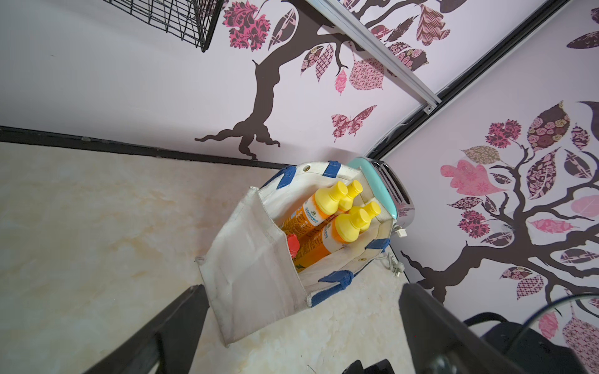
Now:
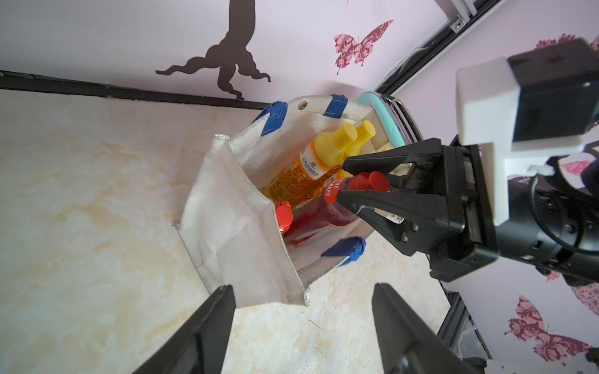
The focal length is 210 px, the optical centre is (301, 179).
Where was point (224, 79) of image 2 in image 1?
[244, 144]
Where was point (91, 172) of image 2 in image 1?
[139, 213]
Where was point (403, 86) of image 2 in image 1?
[390, 152]
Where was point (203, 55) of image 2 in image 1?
[231, 128]
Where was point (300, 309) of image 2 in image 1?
[299, 353]
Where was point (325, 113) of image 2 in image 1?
[323, 174]
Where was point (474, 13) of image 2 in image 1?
[439, 101]
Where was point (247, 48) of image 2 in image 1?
[264, 123]
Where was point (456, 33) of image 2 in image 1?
[428, 114]
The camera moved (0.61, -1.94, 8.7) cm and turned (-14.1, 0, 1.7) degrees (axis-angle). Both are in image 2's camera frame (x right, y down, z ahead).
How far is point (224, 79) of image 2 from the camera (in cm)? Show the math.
Match in image 1: (244, 144)
Lens distortion: small
Without the rotation = (244, 144) rotated by (14.1, 0, -1.7) degrees = (238, 89)
Disparity in x = 238 - 224 = 14 px
Pixels from centre = 238 - 301 = -63 px
Depth = (focal length × move right - pixels from centre × move ahead) / disparity = (210 × 0.61 - (-63) × 8.7) / 14 = (128.1 - (-548.1)) / 14 = 676.2 / 14 = 48.3 cm
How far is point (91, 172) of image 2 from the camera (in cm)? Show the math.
Match in image 1: (139, 213)
Lens distortion: small
Without the rotation = (139, 213) rotated by (14.1, 0, -1.7) degrees = (141, 166)
Disparity in x = 141 - 91 = 50 px
Pixels from centre = 141 - 301 = -160 px
Depth = (focal length × move right - pixels from centre × move ahead) / disparity = (210 × 0.61 - (-160) × 8.7) / 50 = (128.1 - (-1392)) / 50 = 1520.1 / 50 = 30.4 cm
